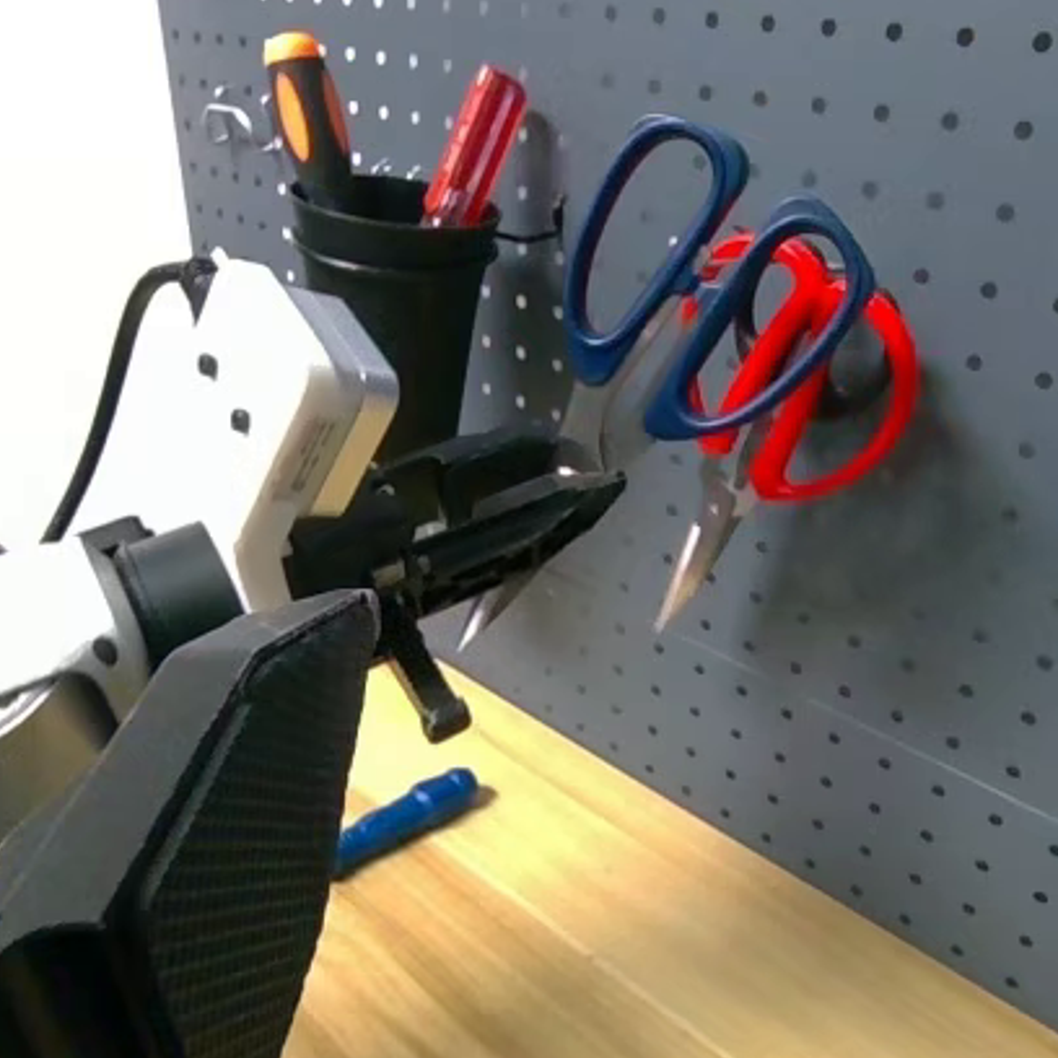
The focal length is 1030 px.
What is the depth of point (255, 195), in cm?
60.3
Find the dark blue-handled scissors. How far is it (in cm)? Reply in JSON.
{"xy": [636, 395], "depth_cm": 33.4}
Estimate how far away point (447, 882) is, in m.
0.47
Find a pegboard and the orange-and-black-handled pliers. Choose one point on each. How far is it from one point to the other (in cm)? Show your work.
Pegboard: pixel (867, 701), depth ~ 44.2 cm
Orange-and-black-handled pliers: pixel (302, 89), depth ~ 37.3 cm
Difference across the image ~ 32.4 cm
Depth difference = 44.2 - 37.3 = 6.9 cm
Distance = sqrt(difference across the image**2 + depth difference**2) = sqrt(32.4**2 + 6.9**2) = 33.1 cm
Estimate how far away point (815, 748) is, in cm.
47.2
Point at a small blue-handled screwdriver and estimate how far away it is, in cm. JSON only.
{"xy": [434, 802], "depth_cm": 49.6}
